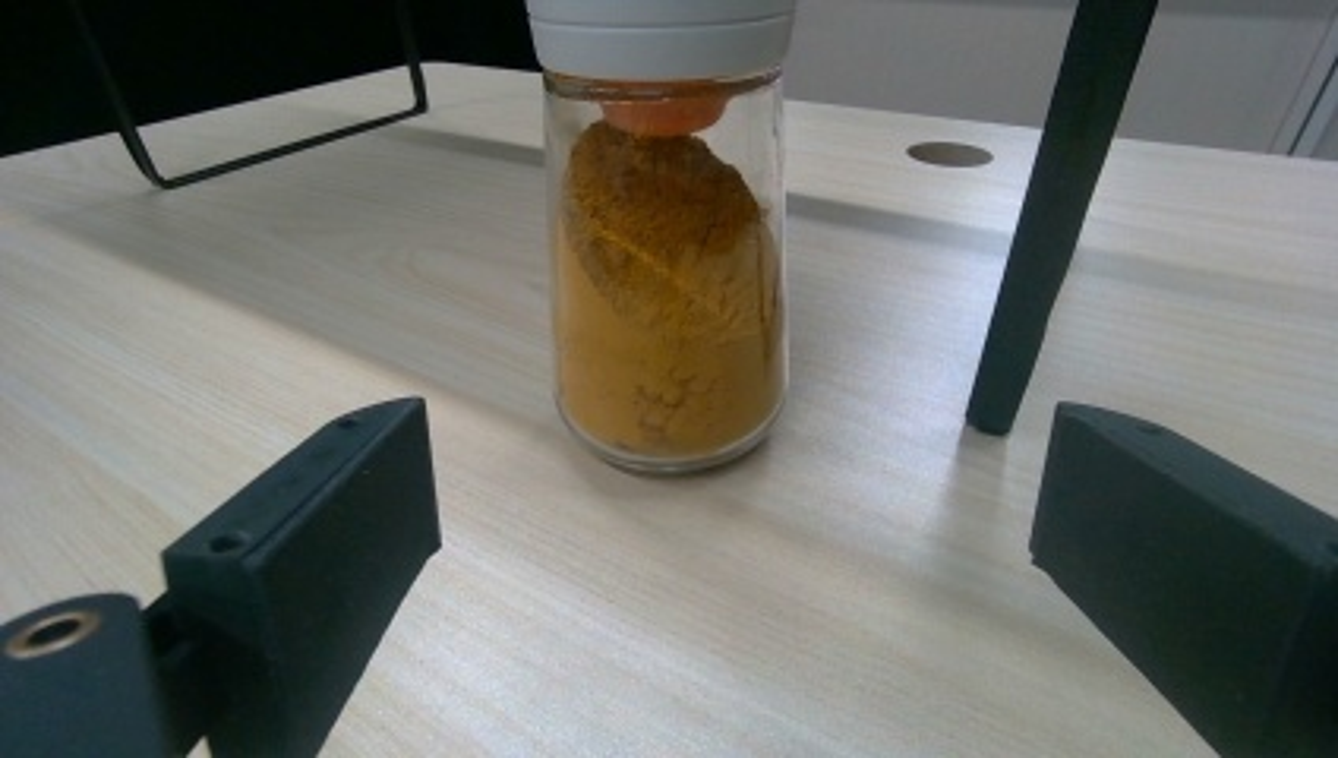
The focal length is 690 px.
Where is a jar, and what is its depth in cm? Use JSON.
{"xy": [661, 131], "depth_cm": 14.2}
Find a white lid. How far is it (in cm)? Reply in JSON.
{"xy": [632, 39], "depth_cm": 12.9}
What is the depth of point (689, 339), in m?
0.16
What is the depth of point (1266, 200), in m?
0.32
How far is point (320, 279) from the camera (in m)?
0.28
